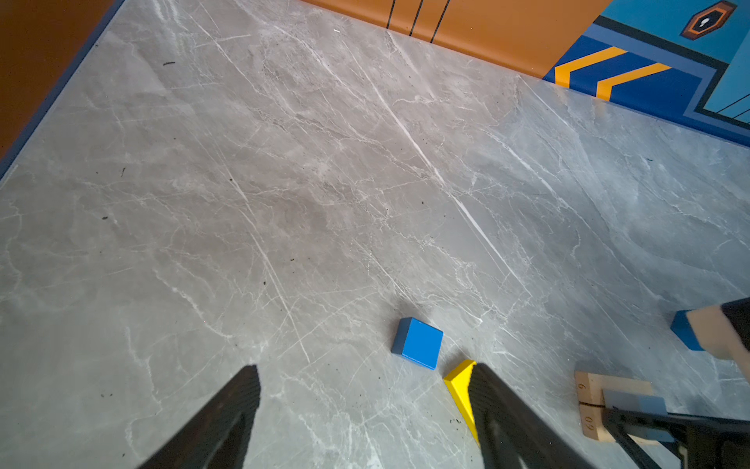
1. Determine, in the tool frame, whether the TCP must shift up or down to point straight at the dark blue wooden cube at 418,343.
down
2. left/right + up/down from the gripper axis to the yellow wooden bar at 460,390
right 8.2 cm, down 12.6 cm
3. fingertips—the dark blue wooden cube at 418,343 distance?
13.3 cm
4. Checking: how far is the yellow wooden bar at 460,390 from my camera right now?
22.3 cm
